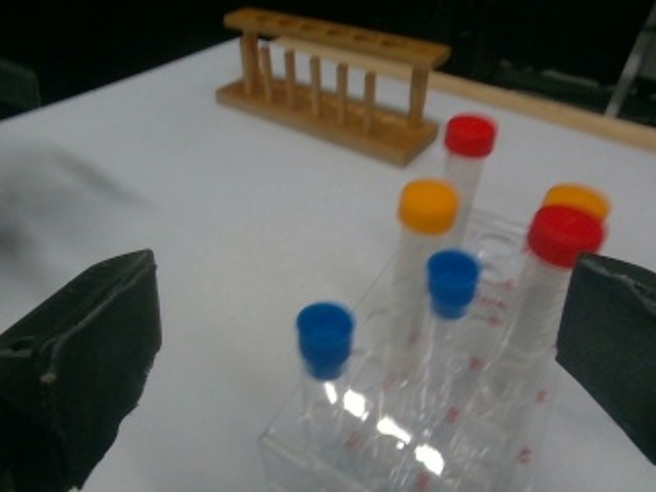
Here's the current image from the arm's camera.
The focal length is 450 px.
Operator: The surface at (199,441) is how far from the camera? (Unit: centimeters) Format: JSON
Robot: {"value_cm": 22}
Operator: How far are the surface at (644,310) and the surface at (558,222) from each other? (Unit: centimeters) Format: JSON
Robot: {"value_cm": 8}
Operator: From where this photo was taken, how far away is the surface at (558,222)? (Unit: centimeters) Format: JSON
Robot: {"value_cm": 14}
